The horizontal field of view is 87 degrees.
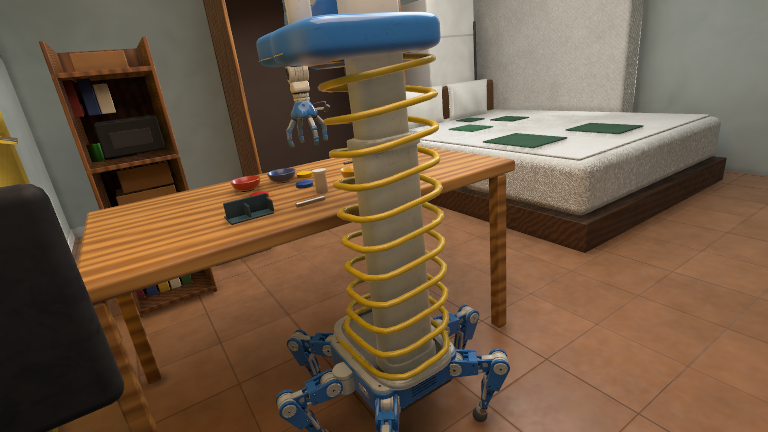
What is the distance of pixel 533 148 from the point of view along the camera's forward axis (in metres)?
2.603

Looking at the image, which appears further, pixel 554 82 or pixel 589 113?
pixel 554 82

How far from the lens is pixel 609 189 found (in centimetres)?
236.2

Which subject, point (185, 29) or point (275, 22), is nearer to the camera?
point (185, 29)

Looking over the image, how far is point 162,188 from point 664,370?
2.423 metres

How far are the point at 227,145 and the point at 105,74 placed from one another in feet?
7.280

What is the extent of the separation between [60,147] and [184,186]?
2050 millimetres

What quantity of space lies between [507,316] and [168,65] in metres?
3.525

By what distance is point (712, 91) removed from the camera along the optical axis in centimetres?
330.9

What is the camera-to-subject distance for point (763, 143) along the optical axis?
10.278 ft

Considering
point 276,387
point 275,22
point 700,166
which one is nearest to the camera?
point 276,387

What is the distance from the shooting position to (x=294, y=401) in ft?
3.776

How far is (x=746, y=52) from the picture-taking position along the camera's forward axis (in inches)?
120.96

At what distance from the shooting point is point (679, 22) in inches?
132.59

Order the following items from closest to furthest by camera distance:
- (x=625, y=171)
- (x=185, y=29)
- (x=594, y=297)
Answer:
(x=594, y=297)
(x=625, y=171)
(x=185, y=29)

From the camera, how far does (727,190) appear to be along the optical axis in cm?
296.0

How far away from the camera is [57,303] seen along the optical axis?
693mm

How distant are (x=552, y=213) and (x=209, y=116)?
318.2 centimetres

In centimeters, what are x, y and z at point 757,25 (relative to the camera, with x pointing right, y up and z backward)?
(275.7, 140.6, -298.2)

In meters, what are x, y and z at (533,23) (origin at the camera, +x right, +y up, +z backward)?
(1.532, 1.973, -4.140)

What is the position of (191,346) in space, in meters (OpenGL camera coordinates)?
(-0.879, -0.596, -1.846)

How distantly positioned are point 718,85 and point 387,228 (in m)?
3.688

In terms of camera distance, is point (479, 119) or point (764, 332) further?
point (479, 119)
